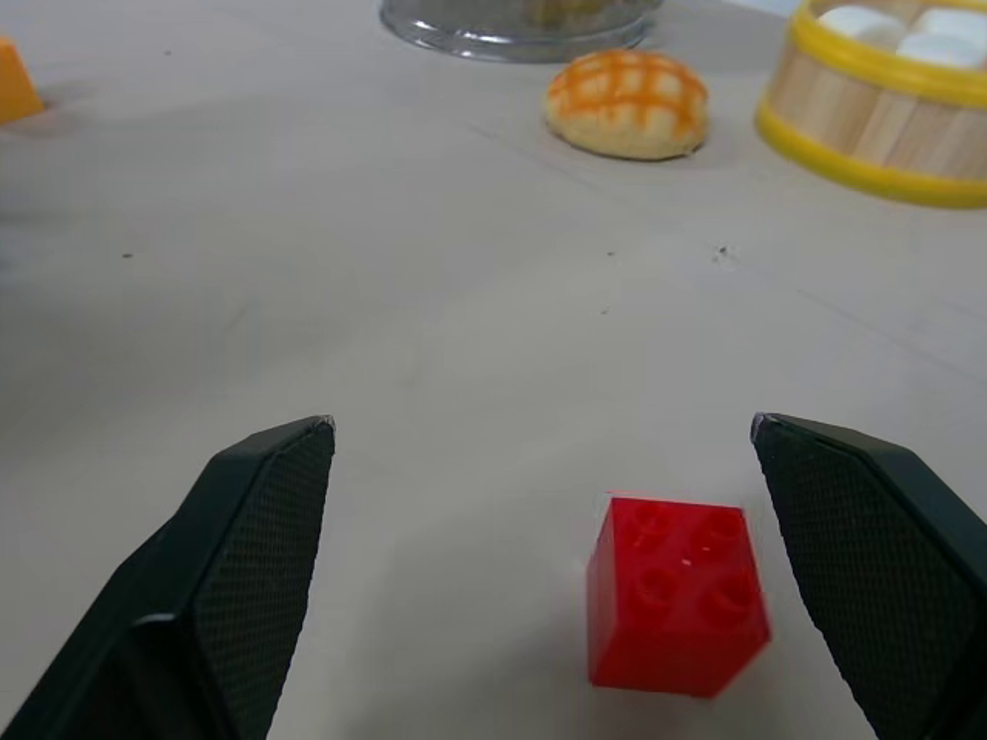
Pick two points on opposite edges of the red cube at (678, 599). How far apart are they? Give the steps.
Real size ≈ 4.2 cm
Edges: (671, 692), (687, 503)
Apparent size = √((687 − 671)² + (692 − 503)²) = 190 px
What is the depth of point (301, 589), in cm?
8.3
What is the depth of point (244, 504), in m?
0.067
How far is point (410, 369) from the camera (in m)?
0.212
